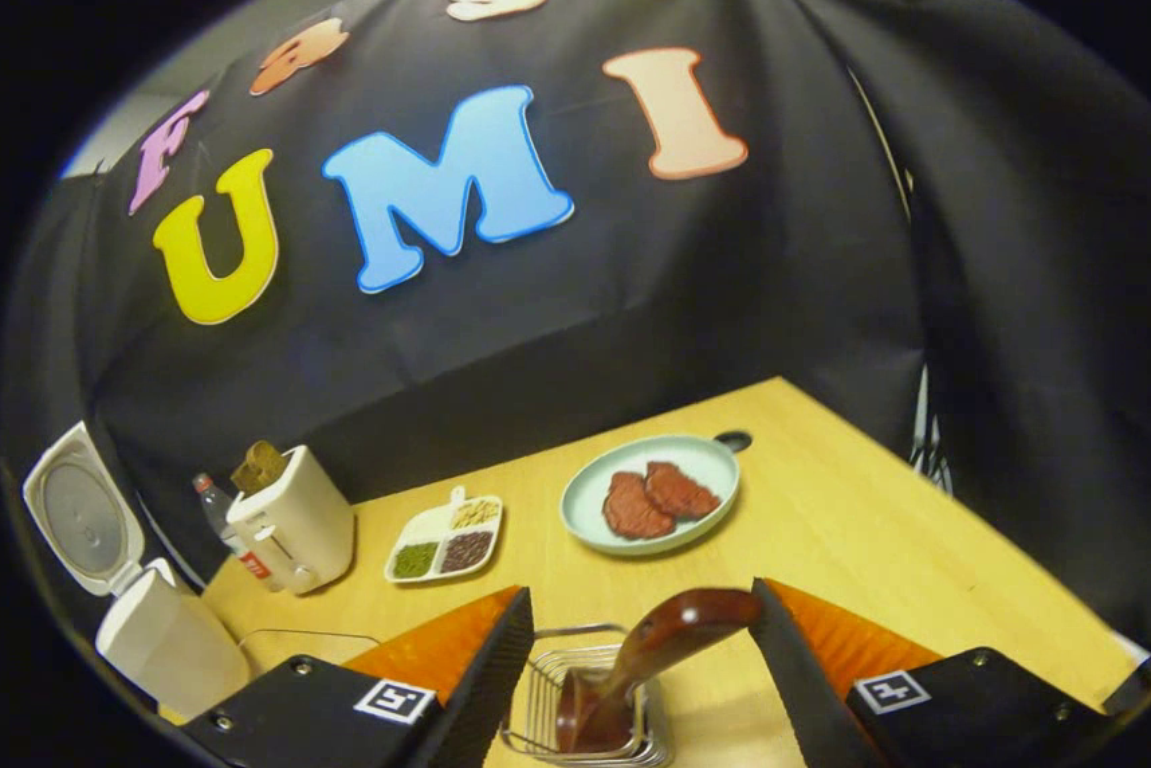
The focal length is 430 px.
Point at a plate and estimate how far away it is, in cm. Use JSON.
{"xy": [706, 461], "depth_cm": 50.7}
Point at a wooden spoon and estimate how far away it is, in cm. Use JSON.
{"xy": [700, 615], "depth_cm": 11.5}
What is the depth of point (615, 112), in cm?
52.1
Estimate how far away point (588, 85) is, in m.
0.496
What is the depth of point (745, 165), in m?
0.575
